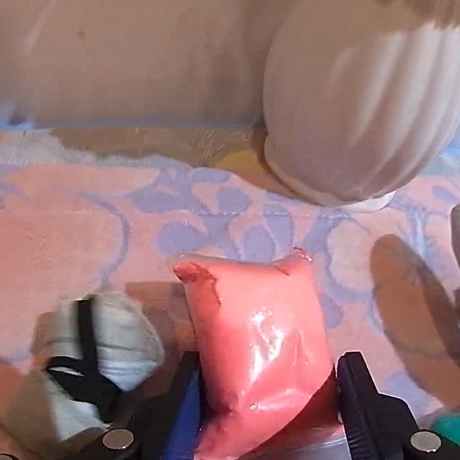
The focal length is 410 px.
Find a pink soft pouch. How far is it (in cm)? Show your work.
Pixel: (257, 316)
Edge pixels: (247, 263), (267, 441)
Size in pixels = √((267 - 247)² + (441 - 263)²) = 179 px
Physical size ≈ 5.1 cm
Depth = focal length × physical size / size in pixels = 410 × 5.1 / 179 = 11.7 cm
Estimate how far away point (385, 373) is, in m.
0.141
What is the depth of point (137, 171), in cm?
17.1
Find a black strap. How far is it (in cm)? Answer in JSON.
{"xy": [80, 379], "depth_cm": 9.4}
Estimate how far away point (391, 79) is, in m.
0.133
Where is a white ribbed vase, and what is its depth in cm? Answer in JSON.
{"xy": [367, 79], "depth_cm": 13.4}
